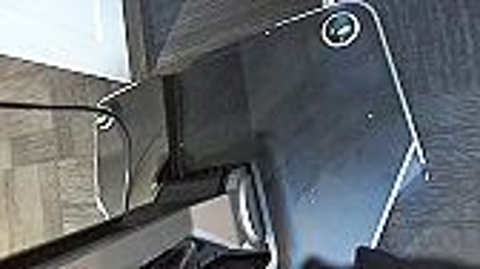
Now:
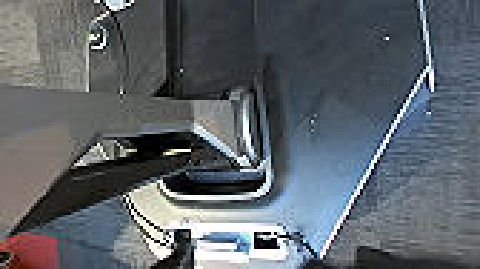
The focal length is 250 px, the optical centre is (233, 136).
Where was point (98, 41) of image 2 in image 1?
[104, 122]
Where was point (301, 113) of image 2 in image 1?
[299, 187]
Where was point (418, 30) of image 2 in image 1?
[399, 109]
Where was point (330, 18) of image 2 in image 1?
[315, 97]
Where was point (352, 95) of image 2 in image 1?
[346, 170]
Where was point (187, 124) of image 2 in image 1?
[185, 232]
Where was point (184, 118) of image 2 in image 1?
[182, 227]
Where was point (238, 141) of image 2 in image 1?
[238, 230]
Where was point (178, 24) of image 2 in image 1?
[177, 101]
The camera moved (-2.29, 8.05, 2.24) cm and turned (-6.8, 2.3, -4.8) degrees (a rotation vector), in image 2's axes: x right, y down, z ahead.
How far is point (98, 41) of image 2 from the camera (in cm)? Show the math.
Match in image 1: (104, 122)
Lens distortion: small
Corrected for the turn = (104, 122) rotated by (6.8, -2.3, 4.8) degrees = (92, 80)
Shift in y = 80 − 41 = 39 px
Pixels from centre = 80 − 136 = -56 px
Depth = (focal length × move down − pixels from centre × move ahead) / shift = (250 × 8.05 − (-56) × 2.24) / 39 = (2012.5 − (-125.44)) / 39 = 2137.94 / 39 = 54.8 cm
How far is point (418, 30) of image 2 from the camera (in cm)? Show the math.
Match in image 1: (399, 109)
Lens distortion: small
Corrected for the turn = (399, 109) rotated by (6.8, -2.3, 4.8) degrees = (390, 93)
Shift in y = 93 − 30 = 63 px
Pixels from centre = 93 − 136 = -43 px
Depth = (focal length × move down − pixels from centre × move ahead) / shift = (250 × 8.05 − (-43) × 2.24) / 63 = (2012.5 − (-96.32)) / 63 = 2108.82 / 63 = 33.5 cm
